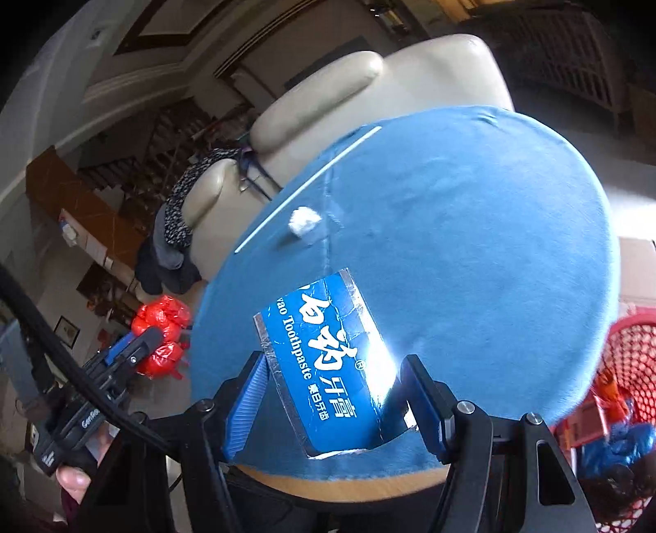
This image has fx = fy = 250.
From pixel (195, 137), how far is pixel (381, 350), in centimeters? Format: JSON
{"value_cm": 462.9}

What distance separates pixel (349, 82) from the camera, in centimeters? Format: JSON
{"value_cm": 55.9}

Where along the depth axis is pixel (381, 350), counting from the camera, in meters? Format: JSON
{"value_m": 0.110}

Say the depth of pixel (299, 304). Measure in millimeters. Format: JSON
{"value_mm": 123}

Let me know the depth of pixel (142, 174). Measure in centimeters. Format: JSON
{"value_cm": 234.1}

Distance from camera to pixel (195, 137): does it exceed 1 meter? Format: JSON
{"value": true}

